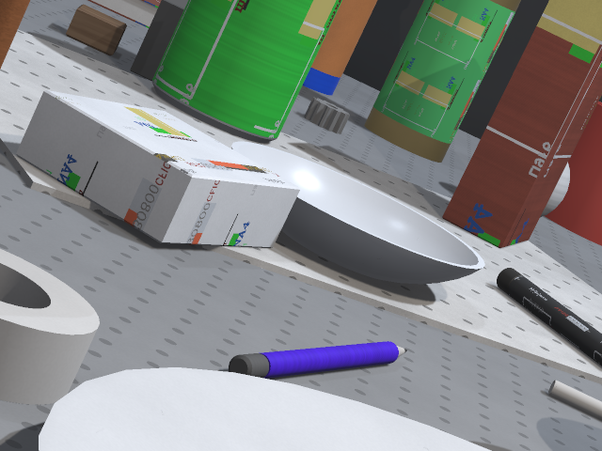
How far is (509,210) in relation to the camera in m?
0.971

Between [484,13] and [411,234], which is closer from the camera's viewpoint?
[411,234]

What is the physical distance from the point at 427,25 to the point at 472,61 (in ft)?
0.130

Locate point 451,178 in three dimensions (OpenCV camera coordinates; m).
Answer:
(0.101, -0.032, 1.197)

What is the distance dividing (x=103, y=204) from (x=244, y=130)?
29.9 centimetres

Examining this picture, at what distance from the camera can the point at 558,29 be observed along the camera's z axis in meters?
0.959

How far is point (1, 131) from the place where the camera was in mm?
681

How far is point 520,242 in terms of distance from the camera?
3.388 ft

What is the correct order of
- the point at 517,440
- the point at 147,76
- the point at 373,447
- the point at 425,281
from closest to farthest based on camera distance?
the point at 373,447
the point at 517,440
the point at 425,281
the point at 147,76

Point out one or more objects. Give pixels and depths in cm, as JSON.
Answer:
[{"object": "block", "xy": [96, 29], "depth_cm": 101.3}, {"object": "gear", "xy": [326, 116], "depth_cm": 113.9}]

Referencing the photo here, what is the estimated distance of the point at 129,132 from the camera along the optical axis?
0.642 metres

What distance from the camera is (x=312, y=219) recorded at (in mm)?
702

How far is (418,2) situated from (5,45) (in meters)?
1.056

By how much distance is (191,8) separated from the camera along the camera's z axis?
0.930 metres

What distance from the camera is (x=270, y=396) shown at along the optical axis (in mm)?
460

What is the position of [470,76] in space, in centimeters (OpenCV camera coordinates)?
(11.7, -10.3, 122.7)

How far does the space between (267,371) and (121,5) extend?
73.3 cm

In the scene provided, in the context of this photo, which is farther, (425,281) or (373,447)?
(425,281)
